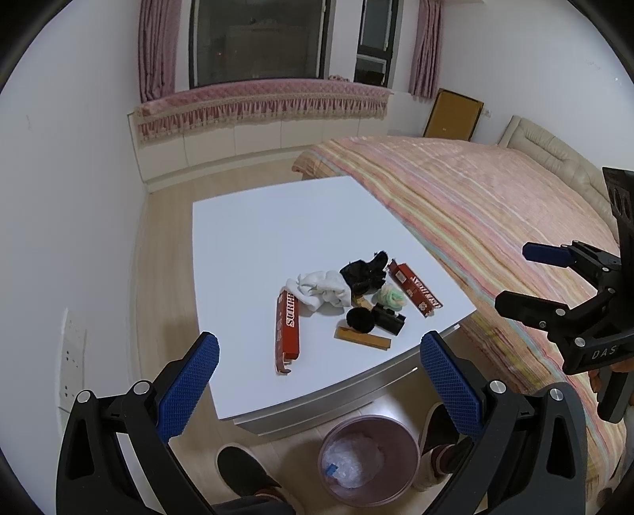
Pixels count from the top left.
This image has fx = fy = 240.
Tell me the distance from the camera to the surface at (434,304). Give it in centimeters. Leave out the unit.
27.6
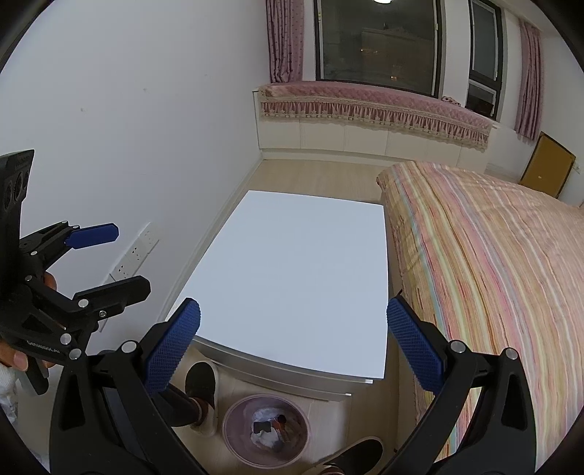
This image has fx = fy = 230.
Tell me the distance from the camera to the surface at (422,325). Give it in centimeters. Leave out the unit.
8.0
